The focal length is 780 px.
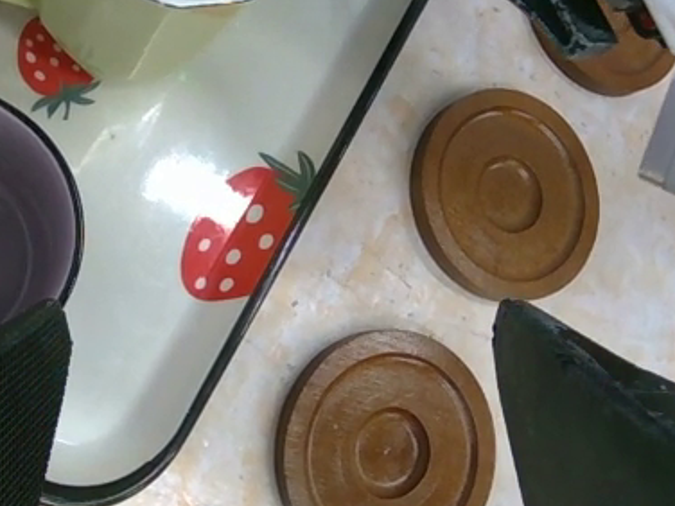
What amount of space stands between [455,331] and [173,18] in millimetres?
220

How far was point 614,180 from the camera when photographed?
0.45m

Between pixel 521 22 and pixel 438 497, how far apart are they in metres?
0.26

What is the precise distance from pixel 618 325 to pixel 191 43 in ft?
0.94

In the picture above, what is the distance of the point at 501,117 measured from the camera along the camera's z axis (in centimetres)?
40.5

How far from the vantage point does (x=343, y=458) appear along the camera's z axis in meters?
0.35

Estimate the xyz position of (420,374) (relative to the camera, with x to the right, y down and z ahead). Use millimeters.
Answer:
(38, 56, 368)

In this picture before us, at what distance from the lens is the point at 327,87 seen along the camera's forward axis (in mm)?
368

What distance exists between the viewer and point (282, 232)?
13.45 inches

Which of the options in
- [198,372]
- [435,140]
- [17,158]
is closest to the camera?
[17,158]

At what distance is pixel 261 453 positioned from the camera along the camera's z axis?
0.34m

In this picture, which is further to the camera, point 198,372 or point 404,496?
point 404,496

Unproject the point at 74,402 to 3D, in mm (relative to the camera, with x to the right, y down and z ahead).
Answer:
(-105, 60, 304)

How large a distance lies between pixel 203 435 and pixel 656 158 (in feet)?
0.67

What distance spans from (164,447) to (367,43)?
21.2 cm

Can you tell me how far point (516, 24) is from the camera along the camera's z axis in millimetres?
429

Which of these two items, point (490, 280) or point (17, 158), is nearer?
point (17, 158)

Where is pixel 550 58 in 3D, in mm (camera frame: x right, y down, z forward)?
(118, -109, 437)

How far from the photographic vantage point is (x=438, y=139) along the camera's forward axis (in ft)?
1.26

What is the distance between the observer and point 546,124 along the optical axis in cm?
41.5

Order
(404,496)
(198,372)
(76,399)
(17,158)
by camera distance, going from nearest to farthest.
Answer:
(17,158), (76,399), (198,372), (404,496)

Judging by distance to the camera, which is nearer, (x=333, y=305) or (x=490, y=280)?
(x=333, y=305)

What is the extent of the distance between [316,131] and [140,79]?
0.289ft
